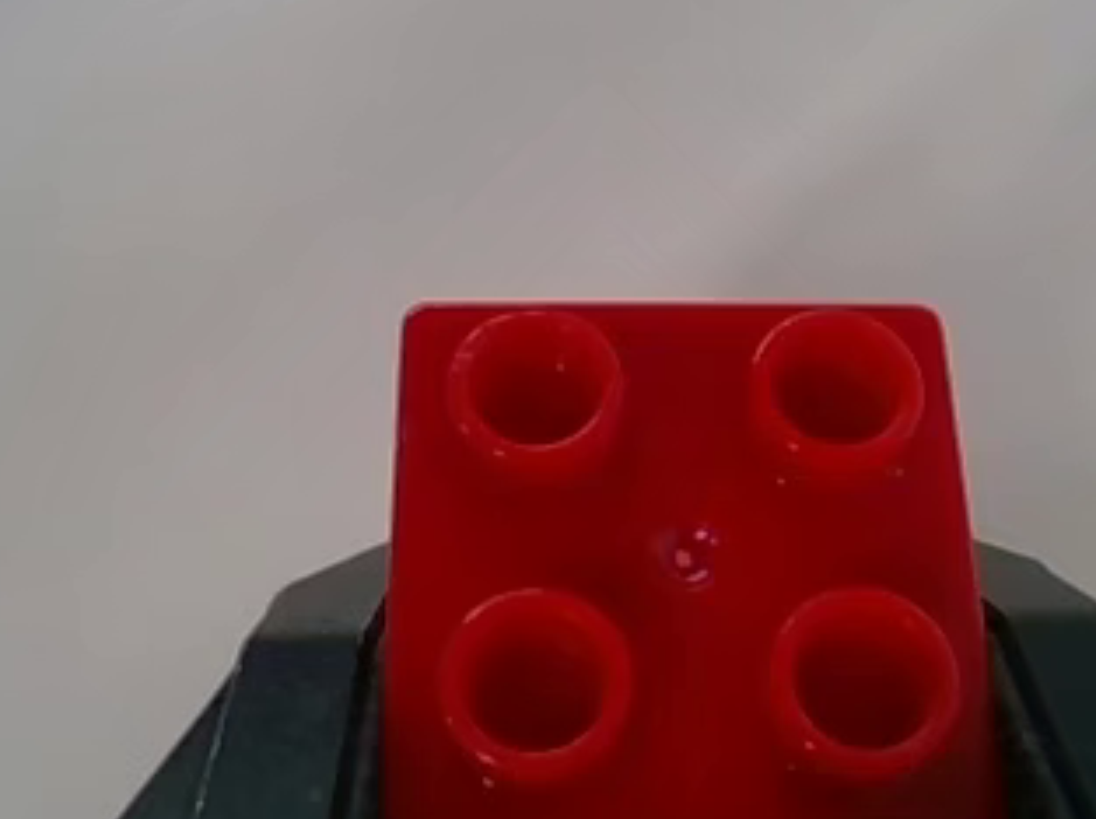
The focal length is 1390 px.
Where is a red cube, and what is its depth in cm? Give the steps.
Location: (691, 603)
Opposite edges: (383, 617), (982, 617)
Span in pixels = 982 - 383 = 599 px
True span ≈ 3.2 cm
Depth = focal length × true span / span in pixels = 1390 × 3.2 / 599 = 7.4 cm
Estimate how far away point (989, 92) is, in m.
0.140
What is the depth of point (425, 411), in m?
0.077
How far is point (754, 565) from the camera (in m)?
0.073
